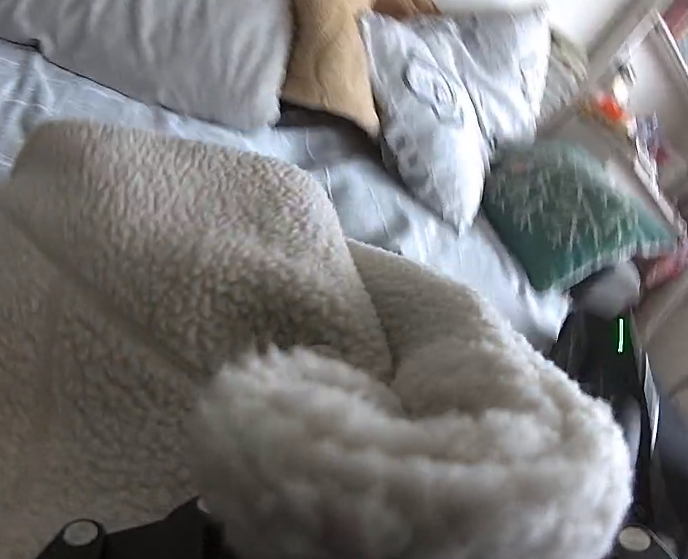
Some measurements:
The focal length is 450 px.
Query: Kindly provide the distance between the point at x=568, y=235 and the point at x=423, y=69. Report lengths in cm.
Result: 37.9 cm
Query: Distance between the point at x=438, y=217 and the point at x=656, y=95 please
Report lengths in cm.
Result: 157.3 cm
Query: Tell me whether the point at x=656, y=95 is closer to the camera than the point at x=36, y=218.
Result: no
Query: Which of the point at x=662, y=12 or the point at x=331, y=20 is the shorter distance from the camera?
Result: the point at x=331, y=20
